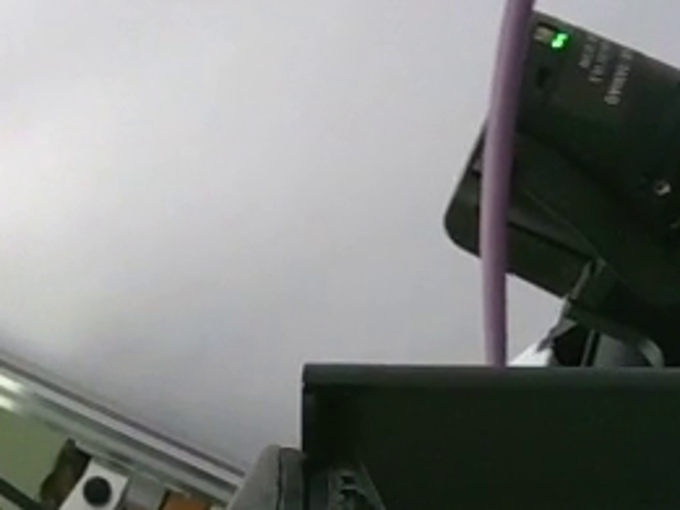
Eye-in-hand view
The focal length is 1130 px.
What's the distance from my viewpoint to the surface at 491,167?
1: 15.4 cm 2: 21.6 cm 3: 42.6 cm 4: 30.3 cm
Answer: 4
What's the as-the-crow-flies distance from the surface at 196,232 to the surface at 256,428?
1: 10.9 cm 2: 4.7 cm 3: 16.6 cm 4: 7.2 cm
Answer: 3
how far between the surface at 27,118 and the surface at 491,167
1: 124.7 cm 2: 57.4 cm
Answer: 2
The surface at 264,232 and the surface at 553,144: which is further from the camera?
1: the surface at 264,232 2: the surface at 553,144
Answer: 1
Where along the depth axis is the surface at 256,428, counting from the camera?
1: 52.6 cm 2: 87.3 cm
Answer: 2
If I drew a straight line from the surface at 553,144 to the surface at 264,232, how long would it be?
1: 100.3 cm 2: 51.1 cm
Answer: 2
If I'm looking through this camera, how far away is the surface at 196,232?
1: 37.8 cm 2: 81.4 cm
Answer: 2
